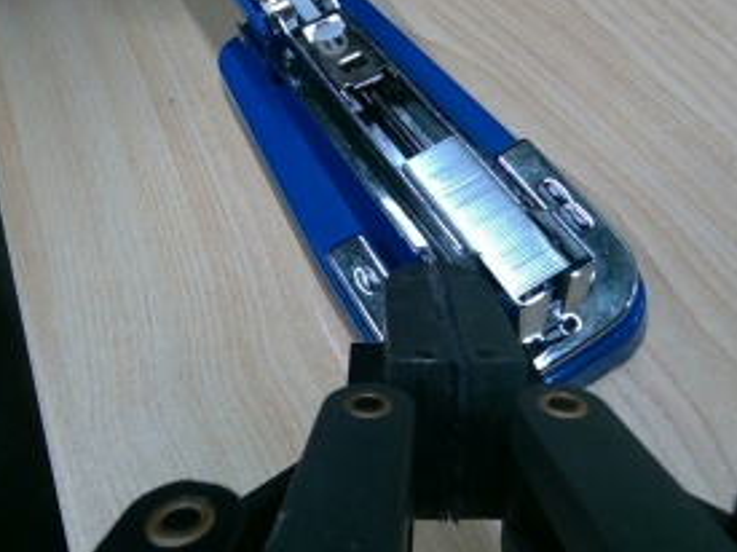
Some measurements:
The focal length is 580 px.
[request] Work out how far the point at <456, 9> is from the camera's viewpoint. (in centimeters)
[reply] about 17.7 centimeters
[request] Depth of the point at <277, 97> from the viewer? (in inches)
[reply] about 6.1 inches
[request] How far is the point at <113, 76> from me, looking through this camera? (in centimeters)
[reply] about 18.9 centimeters
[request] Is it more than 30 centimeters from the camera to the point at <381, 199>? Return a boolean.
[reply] false
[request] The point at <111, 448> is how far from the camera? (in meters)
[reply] about 0.131 meters
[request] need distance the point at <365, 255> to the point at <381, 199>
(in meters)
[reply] about 0.013 meters
